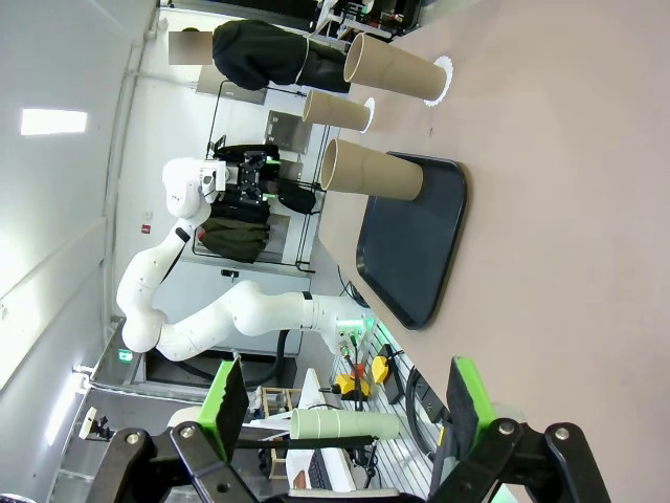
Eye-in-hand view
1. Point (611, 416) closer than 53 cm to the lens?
yep
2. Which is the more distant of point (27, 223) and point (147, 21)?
point (147, 21)
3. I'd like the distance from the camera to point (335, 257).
102.6 cm
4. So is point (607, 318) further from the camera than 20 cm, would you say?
yep
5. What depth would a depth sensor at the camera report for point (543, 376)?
32.8 cm
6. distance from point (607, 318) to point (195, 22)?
458.7 cm
